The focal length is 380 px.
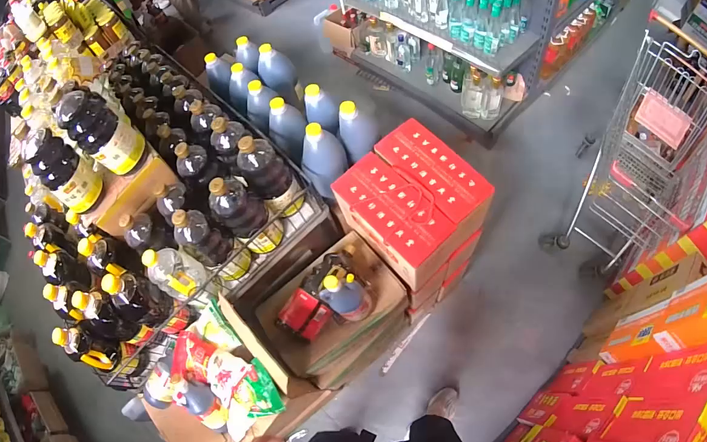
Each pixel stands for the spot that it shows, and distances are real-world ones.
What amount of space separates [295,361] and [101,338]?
20.98 inches

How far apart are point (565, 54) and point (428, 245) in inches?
69.65

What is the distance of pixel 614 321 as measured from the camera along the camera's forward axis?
3.807 ft

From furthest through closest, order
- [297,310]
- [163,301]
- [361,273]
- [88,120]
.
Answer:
[361,273], [297,310], [163,301], [88,120]

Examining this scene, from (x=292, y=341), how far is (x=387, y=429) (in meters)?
0.690

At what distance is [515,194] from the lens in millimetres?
1828

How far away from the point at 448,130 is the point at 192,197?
5.179ft

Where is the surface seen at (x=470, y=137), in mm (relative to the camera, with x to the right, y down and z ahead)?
(631, -456, 1920)

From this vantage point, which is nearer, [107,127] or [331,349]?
[107,127]

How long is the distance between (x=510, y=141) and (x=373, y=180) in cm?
135.0

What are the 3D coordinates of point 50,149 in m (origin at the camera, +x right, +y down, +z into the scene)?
(-0.667, -0.172, 0.618)

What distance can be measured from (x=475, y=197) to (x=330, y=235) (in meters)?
0.453

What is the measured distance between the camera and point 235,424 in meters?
0.796

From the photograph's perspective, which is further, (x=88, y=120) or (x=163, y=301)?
(x=163, y=301)

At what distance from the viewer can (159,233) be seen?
838mm

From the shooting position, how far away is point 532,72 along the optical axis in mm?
1710

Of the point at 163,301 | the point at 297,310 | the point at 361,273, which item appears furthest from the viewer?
the point at 361,273

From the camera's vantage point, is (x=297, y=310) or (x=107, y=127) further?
(x=297, y=310)

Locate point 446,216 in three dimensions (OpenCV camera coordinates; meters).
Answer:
(0.217, -0.012, 0.854)

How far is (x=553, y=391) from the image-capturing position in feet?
4.138

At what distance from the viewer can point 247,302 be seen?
1.003 meters

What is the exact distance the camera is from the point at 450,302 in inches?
65.44

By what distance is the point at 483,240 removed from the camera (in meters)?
1.767
